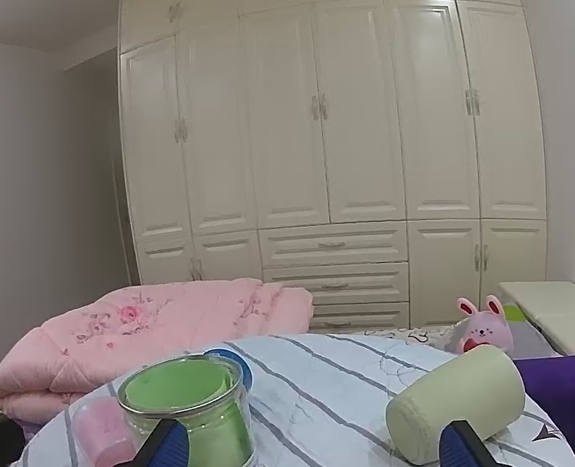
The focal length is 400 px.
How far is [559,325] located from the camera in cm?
102.2

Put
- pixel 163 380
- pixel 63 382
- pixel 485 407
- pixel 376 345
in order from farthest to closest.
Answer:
pixel 63 382 → pixel 376 345 → pixel 485 407 → pixel 163 380

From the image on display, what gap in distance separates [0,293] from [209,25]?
2.15m

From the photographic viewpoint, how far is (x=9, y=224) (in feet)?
7.61

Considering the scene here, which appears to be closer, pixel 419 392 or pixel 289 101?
pixel 419 392

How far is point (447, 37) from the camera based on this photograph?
1809mm

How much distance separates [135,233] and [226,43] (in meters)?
1.24

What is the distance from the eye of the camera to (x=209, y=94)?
2104 millimetres

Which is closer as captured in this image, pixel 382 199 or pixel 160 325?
pixel 160 325

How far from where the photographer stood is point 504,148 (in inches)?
71.55

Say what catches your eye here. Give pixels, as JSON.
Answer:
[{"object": "pale green cup", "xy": [454, 413]}]

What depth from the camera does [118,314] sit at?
1314mm

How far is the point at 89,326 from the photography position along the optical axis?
3.789 ft

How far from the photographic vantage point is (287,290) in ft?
5.50

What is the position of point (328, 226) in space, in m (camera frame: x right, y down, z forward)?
(0.213, -0.040, 2.059)

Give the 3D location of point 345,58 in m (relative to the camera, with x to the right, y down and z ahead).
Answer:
(0.283, -0.941, 1.938)

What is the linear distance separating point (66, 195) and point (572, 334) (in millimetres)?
3436

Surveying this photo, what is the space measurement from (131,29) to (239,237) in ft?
5.12
